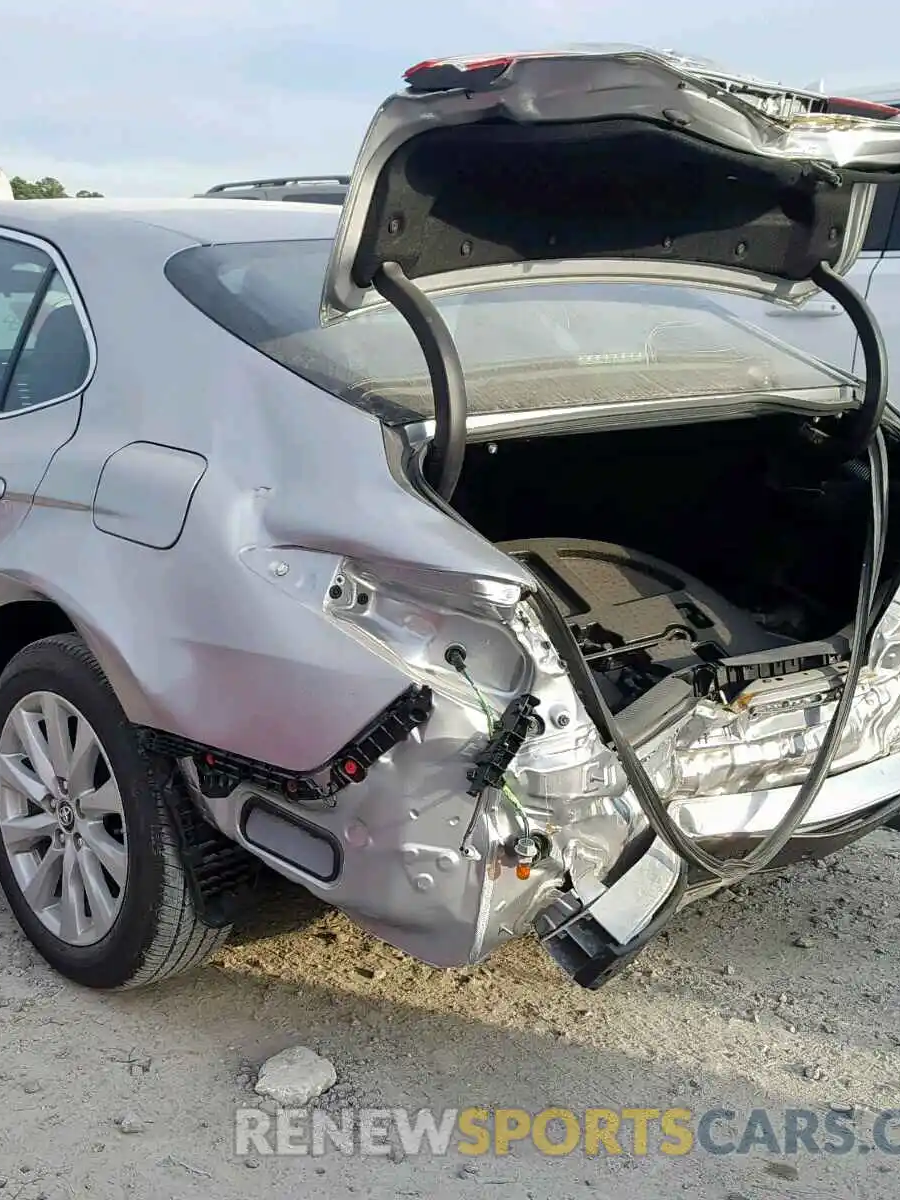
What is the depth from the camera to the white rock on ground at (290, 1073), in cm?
276.2
